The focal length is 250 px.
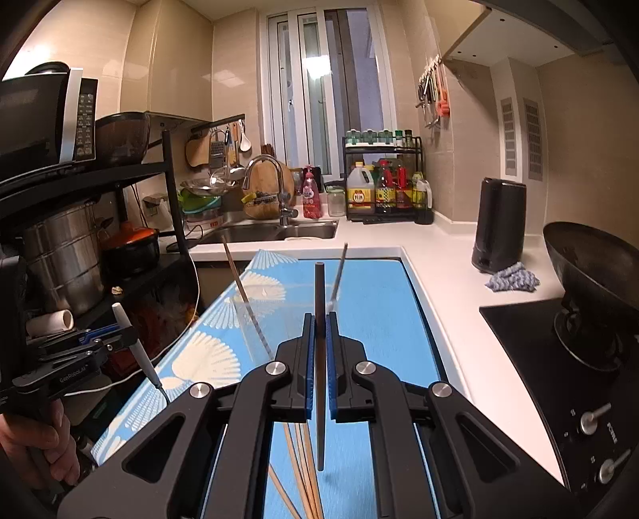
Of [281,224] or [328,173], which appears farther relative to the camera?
[328,173]

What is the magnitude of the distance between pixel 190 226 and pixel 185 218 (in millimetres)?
82

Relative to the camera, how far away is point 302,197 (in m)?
1.27

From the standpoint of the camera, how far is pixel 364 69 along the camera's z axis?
1092mm

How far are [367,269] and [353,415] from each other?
0.69m

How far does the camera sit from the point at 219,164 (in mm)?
1306

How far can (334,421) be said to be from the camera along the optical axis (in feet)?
0.94

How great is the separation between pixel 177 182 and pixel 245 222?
1.711 ft

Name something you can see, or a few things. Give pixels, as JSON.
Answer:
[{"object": "single chopstick", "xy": [319, 359]}]

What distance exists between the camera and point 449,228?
2.767ft

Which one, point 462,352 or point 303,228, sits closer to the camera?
point 462,352

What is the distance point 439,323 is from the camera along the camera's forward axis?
0.39 meters

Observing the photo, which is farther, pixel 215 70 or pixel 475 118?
pixel 215 70

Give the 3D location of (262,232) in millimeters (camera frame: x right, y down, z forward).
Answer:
(-285, -148, 1211)

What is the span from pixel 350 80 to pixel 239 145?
0.76 meters

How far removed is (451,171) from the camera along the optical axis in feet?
2.55

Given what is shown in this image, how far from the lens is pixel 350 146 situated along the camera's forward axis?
108.5cm

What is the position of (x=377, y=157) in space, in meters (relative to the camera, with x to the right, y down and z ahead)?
(0.303, -0.544, 1.172)
